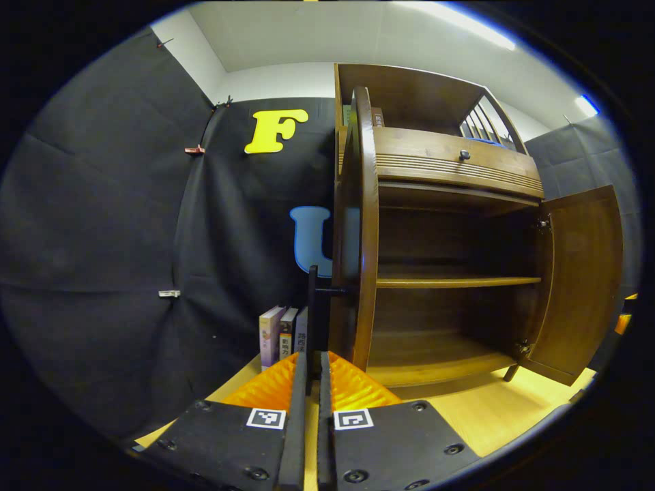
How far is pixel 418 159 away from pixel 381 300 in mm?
586

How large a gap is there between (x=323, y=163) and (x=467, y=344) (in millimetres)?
1044

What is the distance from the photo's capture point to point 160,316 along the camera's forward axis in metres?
0.647

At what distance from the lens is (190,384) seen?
27.36 inches

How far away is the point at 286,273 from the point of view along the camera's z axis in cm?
89.3

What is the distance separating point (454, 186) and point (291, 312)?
0.592 meters

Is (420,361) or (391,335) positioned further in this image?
(391,335)

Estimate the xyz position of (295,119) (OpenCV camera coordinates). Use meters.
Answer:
(-0.152, -0.740, 0.947)

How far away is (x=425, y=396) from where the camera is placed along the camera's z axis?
37.2cm

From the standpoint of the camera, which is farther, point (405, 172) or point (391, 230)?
point (391, 230)

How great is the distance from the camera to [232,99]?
973 millimetres

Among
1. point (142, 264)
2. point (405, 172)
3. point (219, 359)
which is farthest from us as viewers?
point (219, 359)

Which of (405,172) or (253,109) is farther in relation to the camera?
(253,109)

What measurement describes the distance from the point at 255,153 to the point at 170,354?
1128mm

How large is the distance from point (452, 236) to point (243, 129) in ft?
3.785

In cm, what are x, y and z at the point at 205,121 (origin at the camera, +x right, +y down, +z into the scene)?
(-65.9, -78.8, 87.8)

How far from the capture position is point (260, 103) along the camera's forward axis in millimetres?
956

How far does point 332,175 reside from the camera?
3.038ft

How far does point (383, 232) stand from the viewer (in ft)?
2.604

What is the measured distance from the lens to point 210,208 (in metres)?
0.879

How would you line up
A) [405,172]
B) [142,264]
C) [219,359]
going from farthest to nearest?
1. [219,359]
2. [142,264]
3. [405,172]

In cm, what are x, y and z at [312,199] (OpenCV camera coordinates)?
(-6.4, -22.5, 91.7)

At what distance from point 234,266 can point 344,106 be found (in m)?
0.890
